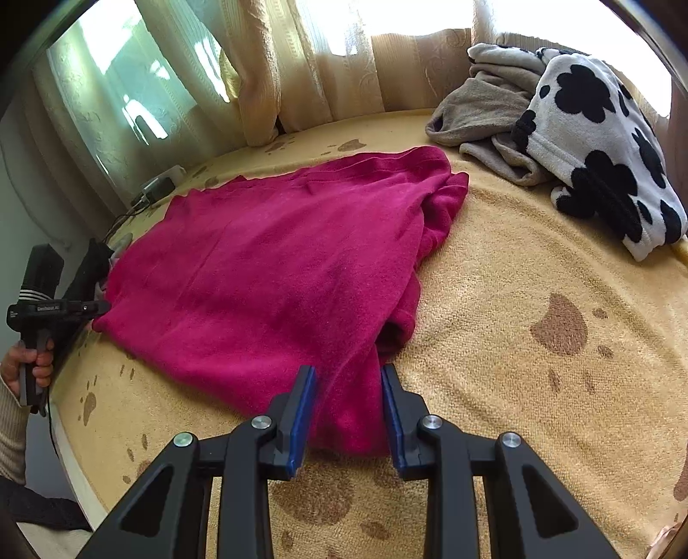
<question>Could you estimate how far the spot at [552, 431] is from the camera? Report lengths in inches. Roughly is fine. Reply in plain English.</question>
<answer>Along the camera's viewing axis, the spot at [552, 431] is 3 in out.</answer>
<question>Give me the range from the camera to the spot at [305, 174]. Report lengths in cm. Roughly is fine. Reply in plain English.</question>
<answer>The range from the camera to the spot at [305, 174] is 27 cm.</answer>
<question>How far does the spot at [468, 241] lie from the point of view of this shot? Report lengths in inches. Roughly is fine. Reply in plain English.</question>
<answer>The distance from the camera to the spot at [468, 241] is 7 in.</answer>
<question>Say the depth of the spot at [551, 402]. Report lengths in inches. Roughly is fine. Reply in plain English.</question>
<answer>The range from the camera to the spot at [551, 402] is 4 in.</answer>
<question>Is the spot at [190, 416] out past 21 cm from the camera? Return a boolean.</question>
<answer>false</answer>
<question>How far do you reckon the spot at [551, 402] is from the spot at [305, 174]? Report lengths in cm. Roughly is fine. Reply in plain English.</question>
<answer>The distance separating the spot at [551, 402] and the spot at [305, 174] is roughly 30 cm.</answer>
